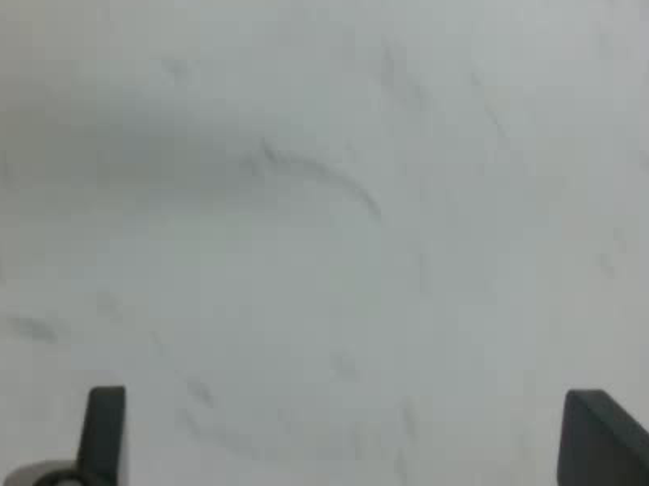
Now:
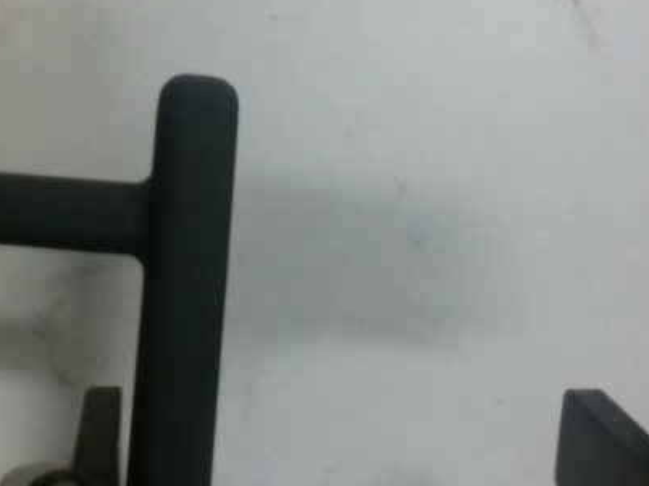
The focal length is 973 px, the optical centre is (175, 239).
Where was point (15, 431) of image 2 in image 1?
out of view
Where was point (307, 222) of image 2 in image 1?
out of view
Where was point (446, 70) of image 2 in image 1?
out of view
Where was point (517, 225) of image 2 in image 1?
out of view
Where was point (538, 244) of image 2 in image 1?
out of view
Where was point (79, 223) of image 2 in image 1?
out of view
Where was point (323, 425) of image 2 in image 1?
out of view
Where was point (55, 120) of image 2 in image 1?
out of view
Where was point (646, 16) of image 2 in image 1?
out of view
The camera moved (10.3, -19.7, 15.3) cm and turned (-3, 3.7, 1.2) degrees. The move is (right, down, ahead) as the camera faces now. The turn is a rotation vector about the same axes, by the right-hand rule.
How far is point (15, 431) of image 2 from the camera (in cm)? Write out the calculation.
Match in image 1: out of view, so can't triangulate
Depth ≈ 24.2 cm
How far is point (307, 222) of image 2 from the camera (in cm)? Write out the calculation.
Match in image 1: out of view, so can't triangulate
Depth ≈ 25.0 cm
